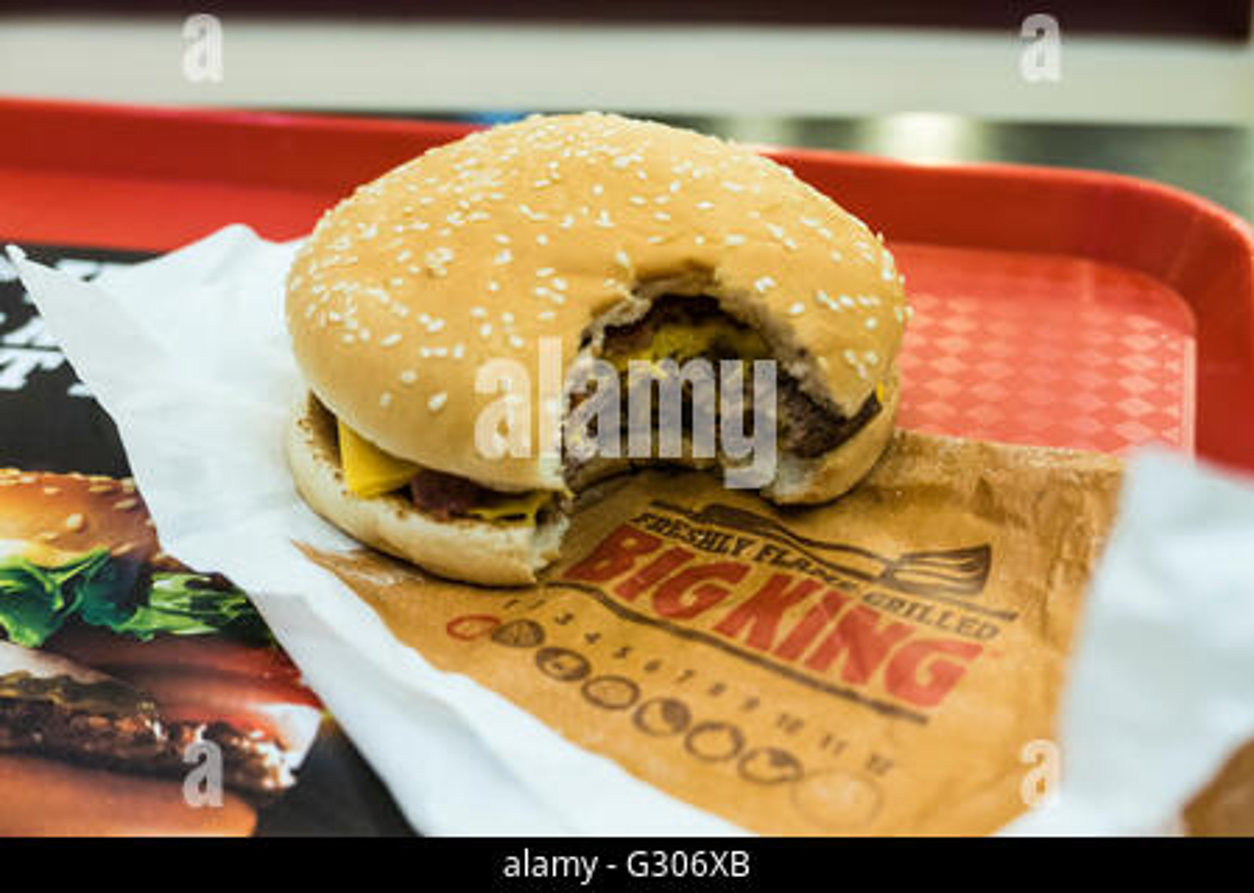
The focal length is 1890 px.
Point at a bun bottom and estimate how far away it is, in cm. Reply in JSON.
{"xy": [409, 523], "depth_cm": 32.6}
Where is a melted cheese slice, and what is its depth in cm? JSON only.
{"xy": [397, 473], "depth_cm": 33.1}
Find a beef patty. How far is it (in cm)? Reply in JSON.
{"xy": [791, 400], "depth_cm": 34.4}
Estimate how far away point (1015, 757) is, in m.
0.289
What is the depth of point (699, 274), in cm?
33.7
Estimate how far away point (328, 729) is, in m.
0.303
